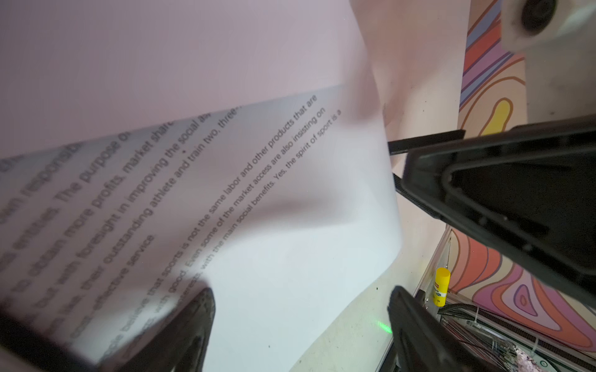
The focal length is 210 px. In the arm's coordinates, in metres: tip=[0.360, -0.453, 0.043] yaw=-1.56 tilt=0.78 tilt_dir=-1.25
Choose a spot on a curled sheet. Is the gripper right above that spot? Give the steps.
Curled sheet: pixel (290, 257)
Going straight down, the gripper lands at: (264, 273)
Offset right in the picture ≈ 0.016 m
Offset up in the picture ≈ 0.004 m
Picture right, in the arm's axes = (cos(yaw), sin(yaw)) = (cos(-1.56), sin(-1.56)) = (0.011, -1.000)
Picture up, in the arm's axes = (-sin(yaw), cos(yaw)) = (1.000, 0.011)
Move = offset right · picture right + offset up · picture up = 0.016 · (0.011, -1.000) + 0.004 · (1.000, 0.011) = (0.004, -0.016) m
New position = tip + move = (0.360, -0.453) + (0.004, -0.016) = (0.364, -0.469) m
Length of the move = √(0.004² + (-0.016)²) = 0.016 m
Lined up (within 0.02 m)? 0.016 < 0.02, so yes
